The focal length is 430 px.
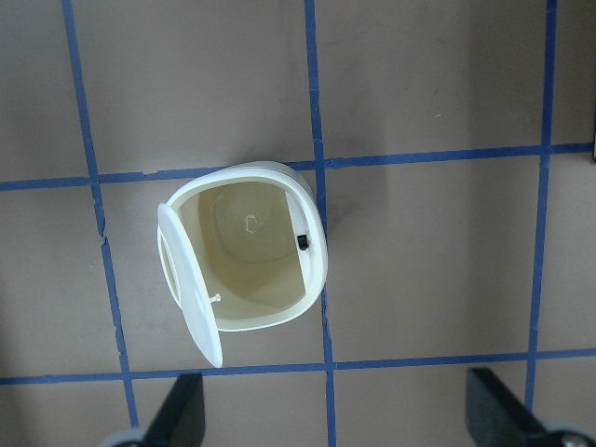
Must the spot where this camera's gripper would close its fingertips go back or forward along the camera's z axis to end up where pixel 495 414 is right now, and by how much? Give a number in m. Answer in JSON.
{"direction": "back", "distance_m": 0.037}

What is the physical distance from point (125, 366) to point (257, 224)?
0.799 feet

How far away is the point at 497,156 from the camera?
452mm

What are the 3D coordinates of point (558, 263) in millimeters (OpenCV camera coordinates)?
(284, 47, 478)

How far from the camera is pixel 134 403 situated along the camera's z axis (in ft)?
1.743

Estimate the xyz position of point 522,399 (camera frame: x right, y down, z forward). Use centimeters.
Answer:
(26.6, 21.7, 51.9)

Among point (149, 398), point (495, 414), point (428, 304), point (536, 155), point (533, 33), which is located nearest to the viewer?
point (495, 414)

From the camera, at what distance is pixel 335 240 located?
47.7 centimetres

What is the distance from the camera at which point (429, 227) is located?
18.57 inches

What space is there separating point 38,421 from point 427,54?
0.632 m

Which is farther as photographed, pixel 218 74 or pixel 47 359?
pixel 47 359

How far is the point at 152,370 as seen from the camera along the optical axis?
521 millimetres

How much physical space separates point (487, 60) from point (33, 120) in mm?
471

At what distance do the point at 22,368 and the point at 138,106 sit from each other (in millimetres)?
353

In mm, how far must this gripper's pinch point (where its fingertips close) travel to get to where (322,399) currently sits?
396

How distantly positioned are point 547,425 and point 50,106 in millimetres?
679

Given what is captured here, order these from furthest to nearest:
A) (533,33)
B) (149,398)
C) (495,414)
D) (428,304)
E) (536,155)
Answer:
(149,398), (428,304), (536,155), (533,33), (495,414)

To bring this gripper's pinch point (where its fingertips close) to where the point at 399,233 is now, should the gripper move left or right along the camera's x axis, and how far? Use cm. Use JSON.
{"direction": "right", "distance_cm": 9.4}

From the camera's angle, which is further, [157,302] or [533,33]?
[157,302]

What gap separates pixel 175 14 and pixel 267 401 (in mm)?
446

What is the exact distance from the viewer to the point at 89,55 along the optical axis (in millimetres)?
436

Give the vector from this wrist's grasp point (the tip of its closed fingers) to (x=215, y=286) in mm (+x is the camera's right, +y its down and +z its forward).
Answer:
(-97, 4, 260)

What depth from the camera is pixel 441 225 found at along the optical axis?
471mm

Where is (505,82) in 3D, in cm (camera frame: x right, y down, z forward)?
(20.4, -14.0, 43.5)

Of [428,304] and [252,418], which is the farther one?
[252,418]

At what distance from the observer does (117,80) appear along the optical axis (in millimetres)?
442

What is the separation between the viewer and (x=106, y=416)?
53.6 centimetres
